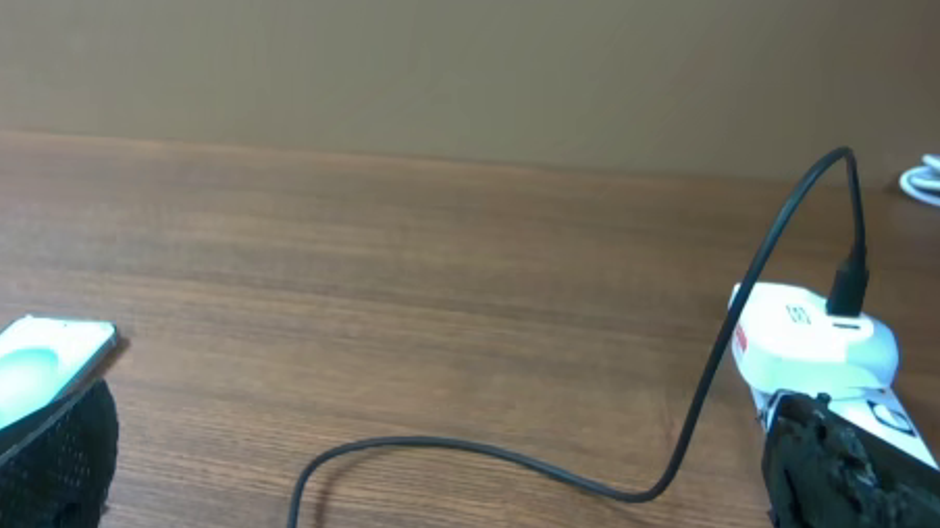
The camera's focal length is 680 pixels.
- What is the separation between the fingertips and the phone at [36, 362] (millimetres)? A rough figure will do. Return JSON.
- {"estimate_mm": 362}
